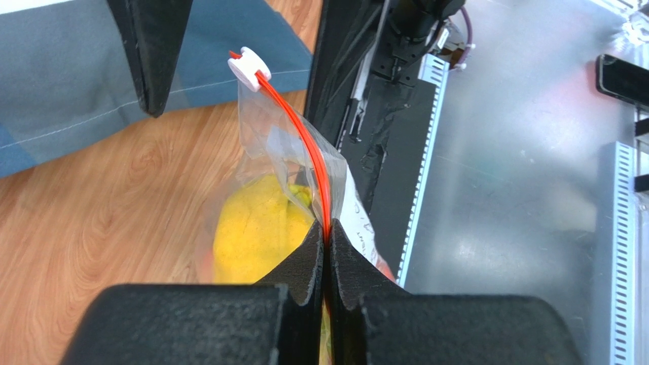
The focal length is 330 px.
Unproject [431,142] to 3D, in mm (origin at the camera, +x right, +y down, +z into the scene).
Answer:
(144, -61, 463)

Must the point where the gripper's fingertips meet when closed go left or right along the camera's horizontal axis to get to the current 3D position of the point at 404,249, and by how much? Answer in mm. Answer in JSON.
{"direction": "right", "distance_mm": 96}

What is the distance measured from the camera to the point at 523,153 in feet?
1.655

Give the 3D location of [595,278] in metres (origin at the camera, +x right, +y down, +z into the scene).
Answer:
(0.399, 0.139, 0.487)

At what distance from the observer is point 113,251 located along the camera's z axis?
1.103ft

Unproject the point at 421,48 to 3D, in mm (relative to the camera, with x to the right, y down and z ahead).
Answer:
(136, -202, 483)

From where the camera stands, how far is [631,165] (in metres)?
0.560

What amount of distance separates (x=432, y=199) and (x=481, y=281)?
0.418ft

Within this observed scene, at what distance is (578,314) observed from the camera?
0.465 m

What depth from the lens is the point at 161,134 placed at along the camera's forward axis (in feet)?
1.225

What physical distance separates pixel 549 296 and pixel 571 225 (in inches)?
4.73

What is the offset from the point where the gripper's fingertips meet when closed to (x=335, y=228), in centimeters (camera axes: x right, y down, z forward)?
(0.3, -0.2, -1.7)

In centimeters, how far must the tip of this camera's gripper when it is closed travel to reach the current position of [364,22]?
9.9

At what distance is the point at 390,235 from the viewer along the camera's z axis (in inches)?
16.33

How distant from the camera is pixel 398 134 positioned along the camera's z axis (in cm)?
45.0

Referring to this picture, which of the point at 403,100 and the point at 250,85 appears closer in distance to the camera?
the point at 250,85

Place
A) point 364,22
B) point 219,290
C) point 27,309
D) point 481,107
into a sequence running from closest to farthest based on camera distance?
point 219,290 → point 364,22 → point 27,309 → point 481,107

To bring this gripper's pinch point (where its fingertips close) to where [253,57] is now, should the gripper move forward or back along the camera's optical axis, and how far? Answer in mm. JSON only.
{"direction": "back", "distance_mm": 22}

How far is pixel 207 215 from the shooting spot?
358mm

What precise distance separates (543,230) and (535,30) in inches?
13.98

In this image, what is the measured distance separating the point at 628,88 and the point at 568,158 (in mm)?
209

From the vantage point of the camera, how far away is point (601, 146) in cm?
55.2

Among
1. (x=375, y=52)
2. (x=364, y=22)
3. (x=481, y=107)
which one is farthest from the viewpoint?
(x=481, y=107)

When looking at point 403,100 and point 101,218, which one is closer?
point 101,218

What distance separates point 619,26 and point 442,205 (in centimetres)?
56.4

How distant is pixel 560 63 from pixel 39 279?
793 millimetres
